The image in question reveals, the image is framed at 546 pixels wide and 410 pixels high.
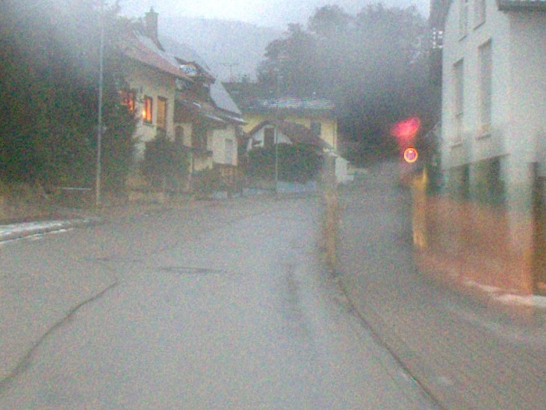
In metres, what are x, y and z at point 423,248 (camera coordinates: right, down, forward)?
(3.00, 0.82, 24.24)

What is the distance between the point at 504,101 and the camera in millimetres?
28696

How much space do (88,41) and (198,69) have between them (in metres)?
24.5

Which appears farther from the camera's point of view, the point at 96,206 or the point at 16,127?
the point at 96,206

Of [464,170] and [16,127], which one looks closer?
[16,127]

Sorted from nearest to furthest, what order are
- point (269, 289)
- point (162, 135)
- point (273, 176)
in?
point (269, 289) → point (162, 135) → point (273, 176)

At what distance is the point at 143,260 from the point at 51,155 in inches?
602

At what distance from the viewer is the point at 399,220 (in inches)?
2242

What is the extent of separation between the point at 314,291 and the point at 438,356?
568cm

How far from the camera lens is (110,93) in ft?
149

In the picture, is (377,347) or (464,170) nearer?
(377,347)

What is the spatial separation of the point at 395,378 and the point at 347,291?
6595 mm

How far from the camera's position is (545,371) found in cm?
920

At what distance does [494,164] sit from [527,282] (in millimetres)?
17267

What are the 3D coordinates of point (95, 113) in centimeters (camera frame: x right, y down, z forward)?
(-654, -321, 4420)

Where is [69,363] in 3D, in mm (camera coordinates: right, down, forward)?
(-1595, 1182, 9459)

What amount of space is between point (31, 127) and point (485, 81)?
12336 millimetres

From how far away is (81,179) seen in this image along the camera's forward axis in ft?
143

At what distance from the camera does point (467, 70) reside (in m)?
33.4

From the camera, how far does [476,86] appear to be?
32.1 meters

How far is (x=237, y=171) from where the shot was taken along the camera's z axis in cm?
7459

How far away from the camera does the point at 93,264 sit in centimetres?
1879

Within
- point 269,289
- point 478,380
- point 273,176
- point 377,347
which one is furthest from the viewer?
point 273,176
